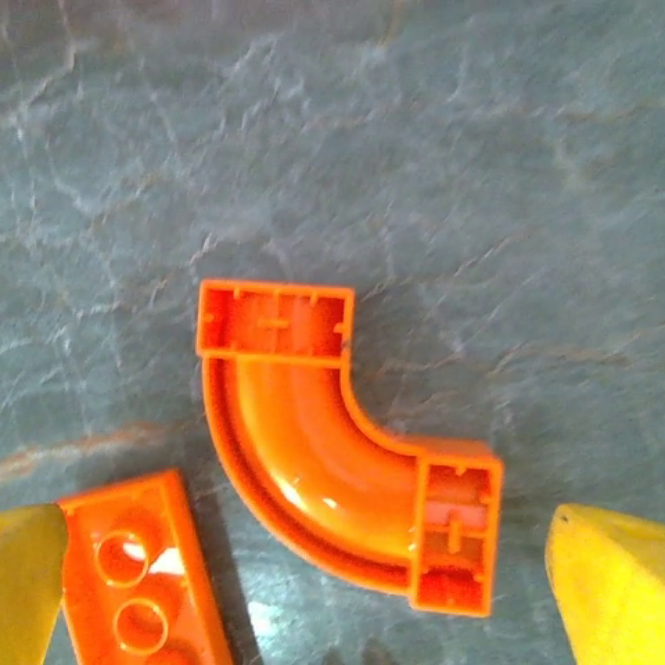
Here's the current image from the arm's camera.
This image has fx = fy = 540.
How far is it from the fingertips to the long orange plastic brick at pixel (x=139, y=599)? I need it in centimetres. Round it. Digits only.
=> 5
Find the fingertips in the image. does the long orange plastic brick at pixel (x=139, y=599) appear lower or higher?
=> lower
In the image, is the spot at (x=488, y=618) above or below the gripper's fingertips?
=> below
